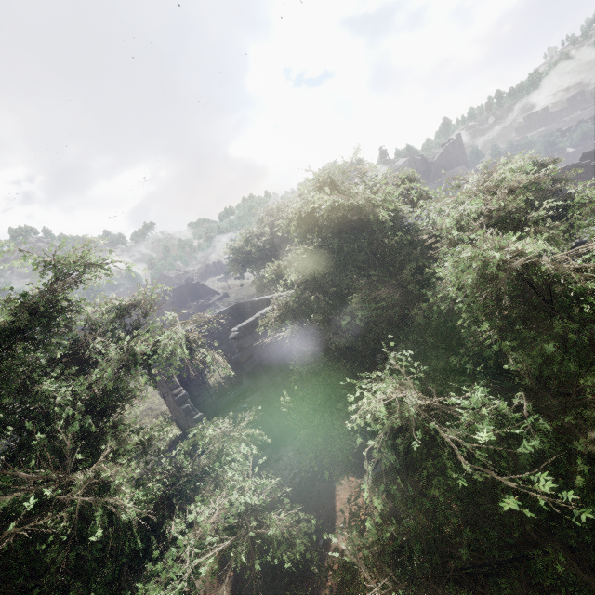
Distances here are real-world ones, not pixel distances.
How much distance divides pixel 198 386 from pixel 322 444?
467 inches

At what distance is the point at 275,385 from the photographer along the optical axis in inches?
464

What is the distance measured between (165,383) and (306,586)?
887 cm

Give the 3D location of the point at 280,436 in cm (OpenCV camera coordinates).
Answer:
(-67, 544, 1164)

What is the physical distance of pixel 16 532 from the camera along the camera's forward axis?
2.67 meters

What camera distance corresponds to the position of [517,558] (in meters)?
2.48

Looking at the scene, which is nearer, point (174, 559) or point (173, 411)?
point (174, 559)

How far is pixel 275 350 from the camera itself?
39.4 ft

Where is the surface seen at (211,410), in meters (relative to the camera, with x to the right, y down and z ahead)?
(-4.52, 5.94, 15.64)

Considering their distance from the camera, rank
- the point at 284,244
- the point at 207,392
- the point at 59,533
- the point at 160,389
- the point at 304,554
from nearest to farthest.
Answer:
1. the point at 59,533
2. the point at 304,554
3. the point at 160,389
4. the point at 207,392
5. the point at 284,244

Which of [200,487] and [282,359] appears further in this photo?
[282,359]

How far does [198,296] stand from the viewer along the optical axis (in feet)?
185

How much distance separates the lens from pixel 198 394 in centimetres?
1529

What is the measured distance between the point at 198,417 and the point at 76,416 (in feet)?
29.3

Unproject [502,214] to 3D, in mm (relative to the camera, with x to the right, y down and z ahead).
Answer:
(3125, -1268, 4535)

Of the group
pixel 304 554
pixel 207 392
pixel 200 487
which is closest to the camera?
pixel 200 487

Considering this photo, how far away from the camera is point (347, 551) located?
9.02 ft

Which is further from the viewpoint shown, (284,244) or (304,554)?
(284,244)

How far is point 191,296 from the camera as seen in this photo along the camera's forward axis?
56.2 metres

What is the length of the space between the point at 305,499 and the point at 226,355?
9.32m

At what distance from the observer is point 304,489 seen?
356 inches

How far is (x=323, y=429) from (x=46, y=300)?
15.5 feet

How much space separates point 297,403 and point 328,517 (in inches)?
189
